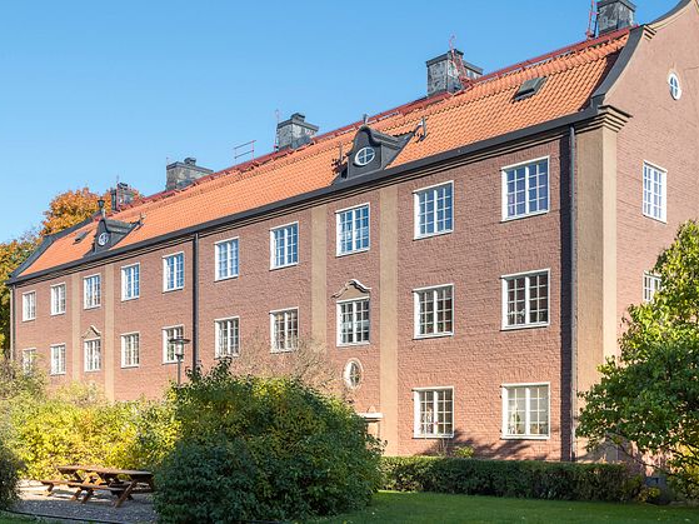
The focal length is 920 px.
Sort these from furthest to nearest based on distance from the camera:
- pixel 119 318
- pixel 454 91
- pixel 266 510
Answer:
1. pixel 119 318
2. pixel 454 91
3. pixel 266 510

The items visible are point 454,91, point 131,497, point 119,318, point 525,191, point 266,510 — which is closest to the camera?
point 266,510

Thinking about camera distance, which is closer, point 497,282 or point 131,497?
point 131,497

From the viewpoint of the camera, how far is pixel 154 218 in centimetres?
3956

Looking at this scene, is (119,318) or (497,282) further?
(119,318)

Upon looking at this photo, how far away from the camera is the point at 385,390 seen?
85.4 ft

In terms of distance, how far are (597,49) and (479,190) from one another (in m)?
5.21

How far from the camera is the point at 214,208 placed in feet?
115

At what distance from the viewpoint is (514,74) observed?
26.9m

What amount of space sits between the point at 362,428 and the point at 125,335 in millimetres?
23207

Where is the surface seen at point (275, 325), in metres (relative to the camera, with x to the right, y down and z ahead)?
(-2.46, 2.13, 30.70)

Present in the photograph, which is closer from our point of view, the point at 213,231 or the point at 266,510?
the point at 266,510

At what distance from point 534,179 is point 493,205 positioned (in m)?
1.35

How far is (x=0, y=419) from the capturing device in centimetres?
1763

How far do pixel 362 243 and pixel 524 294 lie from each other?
21.4 ft

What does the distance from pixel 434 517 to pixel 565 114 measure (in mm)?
11711

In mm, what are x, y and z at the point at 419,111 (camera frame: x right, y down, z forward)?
(2254, -4829, 29380)

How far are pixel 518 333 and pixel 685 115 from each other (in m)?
7.99

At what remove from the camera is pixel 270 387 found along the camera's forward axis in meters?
16.9

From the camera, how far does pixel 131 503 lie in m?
18.5

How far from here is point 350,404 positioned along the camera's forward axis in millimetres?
20381

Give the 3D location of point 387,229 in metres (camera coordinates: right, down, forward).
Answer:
(1.10, -0.95, 26.70)

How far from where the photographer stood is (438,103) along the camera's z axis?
29195mm
